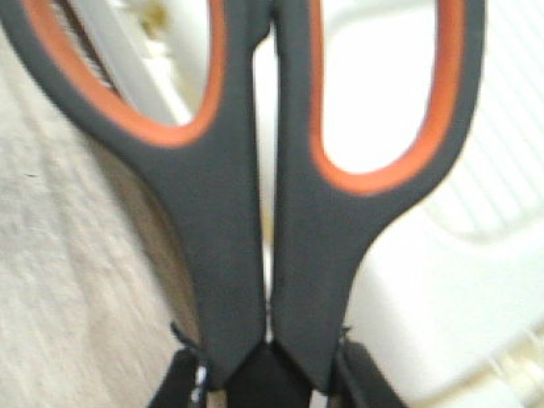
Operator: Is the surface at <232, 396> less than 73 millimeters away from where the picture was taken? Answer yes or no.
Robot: No.
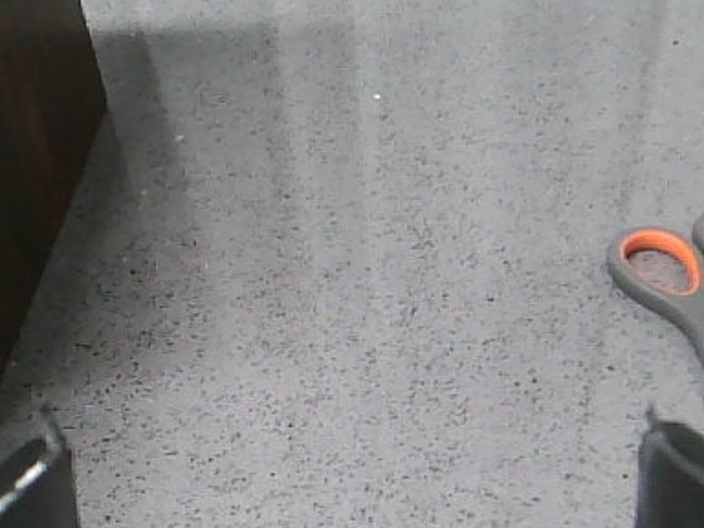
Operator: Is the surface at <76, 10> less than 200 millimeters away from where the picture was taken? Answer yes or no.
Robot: No.
